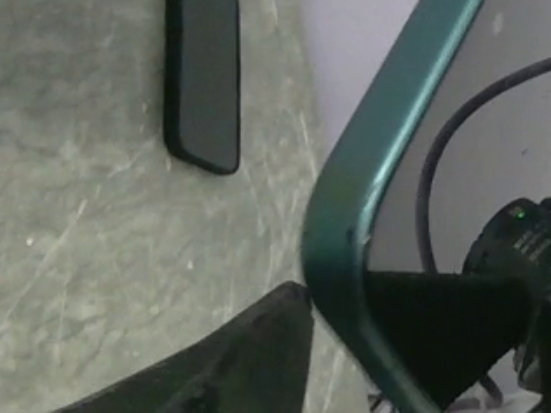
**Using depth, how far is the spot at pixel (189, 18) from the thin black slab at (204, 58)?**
0.03 m

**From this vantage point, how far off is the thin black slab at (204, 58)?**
0.55 m

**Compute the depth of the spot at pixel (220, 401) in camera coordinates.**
0.10 m

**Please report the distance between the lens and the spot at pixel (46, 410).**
0.40 m

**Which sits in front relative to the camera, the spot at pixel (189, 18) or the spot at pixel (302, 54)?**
the spot at pixel (189, 18)

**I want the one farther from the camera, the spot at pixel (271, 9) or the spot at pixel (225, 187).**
the spot at pixel (271, 9)

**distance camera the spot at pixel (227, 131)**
0.56 m

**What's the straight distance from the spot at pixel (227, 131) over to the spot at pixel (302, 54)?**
0.20 m

